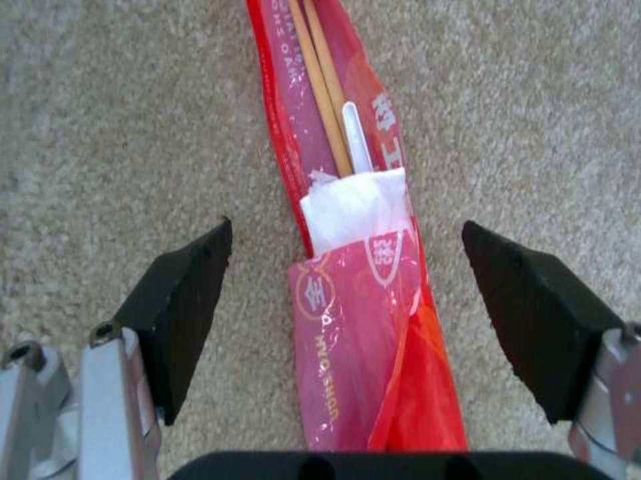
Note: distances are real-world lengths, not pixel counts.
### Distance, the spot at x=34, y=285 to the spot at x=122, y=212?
around 1.6 inches

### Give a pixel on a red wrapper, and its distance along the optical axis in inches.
x=361, y=279, 5.3 inches

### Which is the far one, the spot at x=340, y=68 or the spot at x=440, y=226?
the spot at x=440, y=226

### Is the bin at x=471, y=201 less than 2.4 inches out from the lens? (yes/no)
No bin in view, so I can't say.

